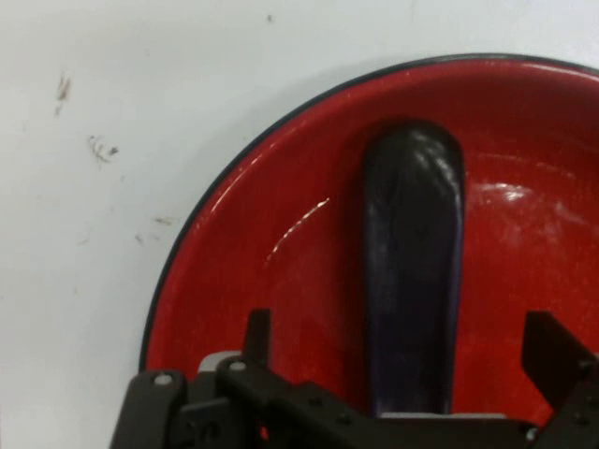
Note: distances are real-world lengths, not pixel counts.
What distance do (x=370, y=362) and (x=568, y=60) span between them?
0.153 m

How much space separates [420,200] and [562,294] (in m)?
0.074

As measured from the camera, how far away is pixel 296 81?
256mm

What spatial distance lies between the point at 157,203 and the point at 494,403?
6.47 inches

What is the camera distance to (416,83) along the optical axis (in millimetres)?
211

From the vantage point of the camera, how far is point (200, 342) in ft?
0.738

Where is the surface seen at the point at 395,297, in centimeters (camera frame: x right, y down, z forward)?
(3.3, 2.6, 19.6)

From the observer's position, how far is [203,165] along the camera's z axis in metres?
0.256

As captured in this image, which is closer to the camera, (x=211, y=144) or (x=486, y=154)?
(x=486, y=154)

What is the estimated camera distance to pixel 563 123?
214 mm

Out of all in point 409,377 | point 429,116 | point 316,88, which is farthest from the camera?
point 316,88

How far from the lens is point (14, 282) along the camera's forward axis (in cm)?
26.0

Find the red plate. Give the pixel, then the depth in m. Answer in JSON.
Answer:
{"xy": [243, 281], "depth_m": 0.233}

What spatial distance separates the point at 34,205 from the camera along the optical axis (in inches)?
10.41

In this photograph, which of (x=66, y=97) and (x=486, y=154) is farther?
(x=66, y=97)

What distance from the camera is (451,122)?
0.224 m

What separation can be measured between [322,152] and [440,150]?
0.155 ft

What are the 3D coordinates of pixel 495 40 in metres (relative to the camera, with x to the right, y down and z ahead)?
(0.084, -0.079, 0.246)
